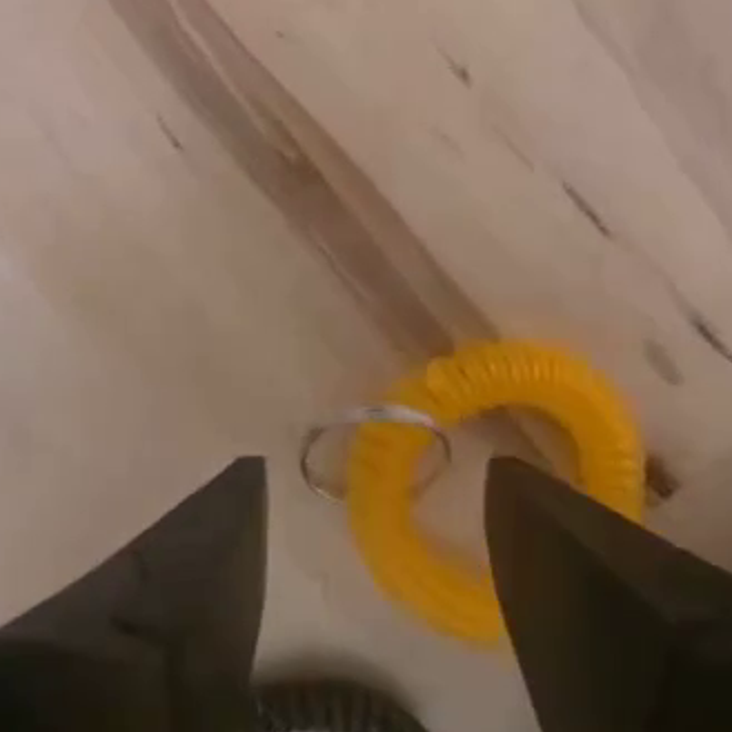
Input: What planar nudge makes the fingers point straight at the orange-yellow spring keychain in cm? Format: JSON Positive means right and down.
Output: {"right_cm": 2.0, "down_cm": -1.6}
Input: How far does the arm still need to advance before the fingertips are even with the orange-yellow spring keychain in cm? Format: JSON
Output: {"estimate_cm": 0.8}
